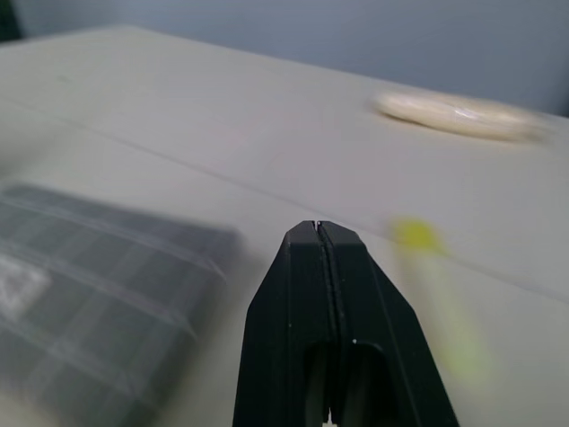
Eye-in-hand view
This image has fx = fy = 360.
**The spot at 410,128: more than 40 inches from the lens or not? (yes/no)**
no

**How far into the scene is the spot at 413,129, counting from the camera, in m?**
0.447 meters

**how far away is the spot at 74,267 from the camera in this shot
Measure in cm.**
19.9 centimeters

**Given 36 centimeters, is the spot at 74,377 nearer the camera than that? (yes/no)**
yes

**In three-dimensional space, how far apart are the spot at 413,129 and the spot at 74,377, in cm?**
42.8 centimeters

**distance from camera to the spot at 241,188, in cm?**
33.0 centimeters

